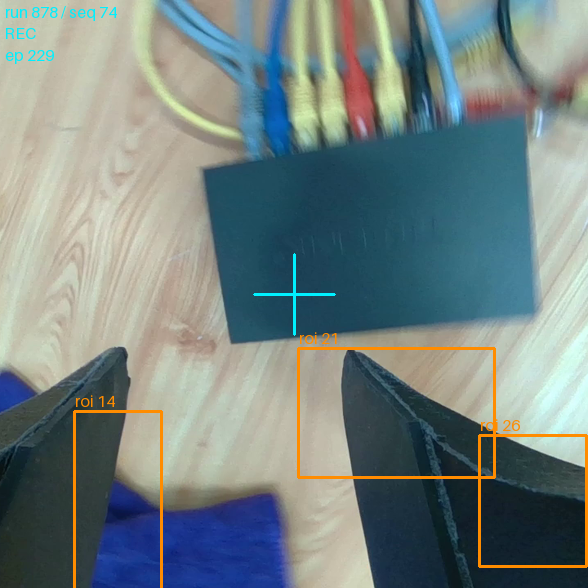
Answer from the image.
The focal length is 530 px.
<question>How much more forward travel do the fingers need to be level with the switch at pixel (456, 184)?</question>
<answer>12.7 centimeters.</answer>
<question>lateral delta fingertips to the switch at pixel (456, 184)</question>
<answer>10.6 centimeters right.</answer>
